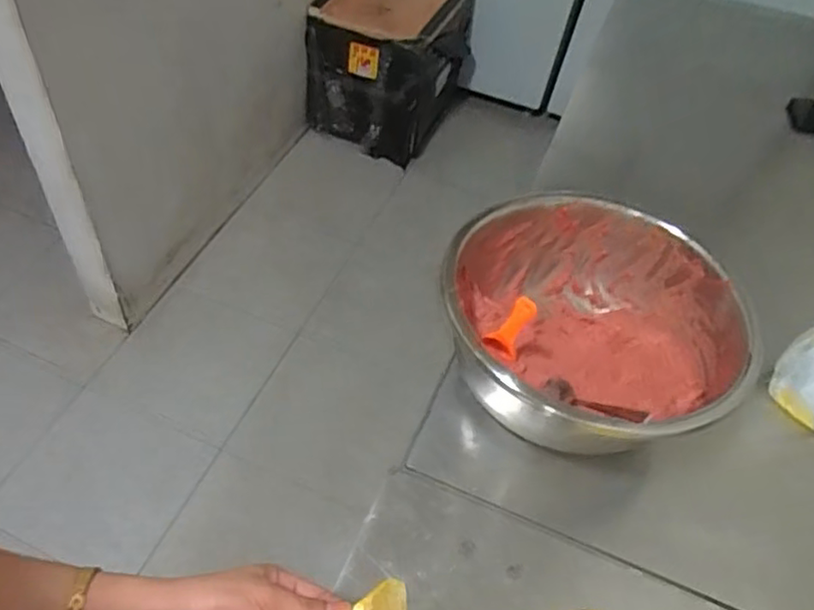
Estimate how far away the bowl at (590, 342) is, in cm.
65.2
